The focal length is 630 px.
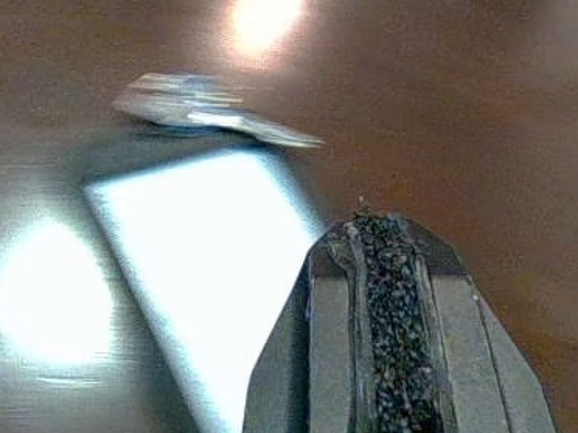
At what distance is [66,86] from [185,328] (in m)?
0.085

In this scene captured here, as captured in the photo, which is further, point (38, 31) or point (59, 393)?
point (38, 31)

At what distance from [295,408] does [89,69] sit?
15.6 centimetres

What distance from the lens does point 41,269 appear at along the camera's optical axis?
155 millimetres

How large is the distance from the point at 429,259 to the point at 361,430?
0.099ft

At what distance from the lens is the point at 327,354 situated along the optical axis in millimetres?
75

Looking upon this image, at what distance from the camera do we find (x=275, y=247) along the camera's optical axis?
0.178m

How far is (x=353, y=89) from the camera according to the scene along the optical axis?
0.747ft

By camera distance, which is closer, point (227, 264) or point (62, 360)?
point (62, 360)

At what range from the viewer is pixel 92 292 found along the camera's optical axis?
0.156 metres

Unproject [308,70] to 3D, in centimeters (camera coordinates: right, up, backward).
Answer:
(0.7, 5.3, -22.7)

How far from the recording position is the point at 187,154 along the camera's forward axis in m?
0.188

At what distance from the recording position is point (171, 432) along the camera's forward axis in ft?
0.466

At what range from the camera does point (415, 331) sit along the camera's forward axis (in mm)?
79

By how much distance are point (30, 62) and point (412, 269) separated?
151 millimetres

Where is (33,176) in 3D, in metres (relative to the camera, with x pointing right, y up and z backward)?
(-0.068, 0.011, -0.169)
